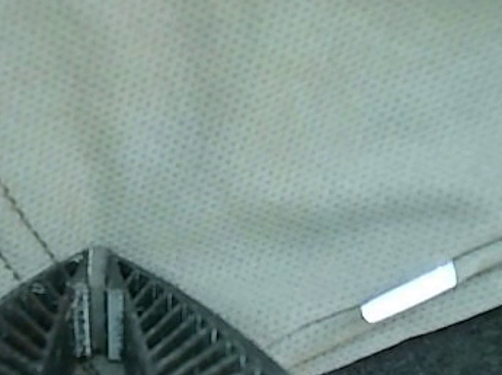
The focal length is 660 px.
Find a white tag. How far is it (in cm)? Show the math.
Pixel: (409, 291)
Edge pixels: (362, 317), (456, 272)
Size in pixels = √((456 - 362)² + (317 - 272)²) = 104 px
Physical size ≈ 2.4 cm
Distance = focal length × physical size / size in pixels = 660 × 2.4 / 104 = 15.2 cm
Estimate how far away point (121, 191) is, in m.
0.140
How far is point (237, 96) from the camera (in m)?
0.141
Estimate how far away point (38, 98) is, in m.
0.139
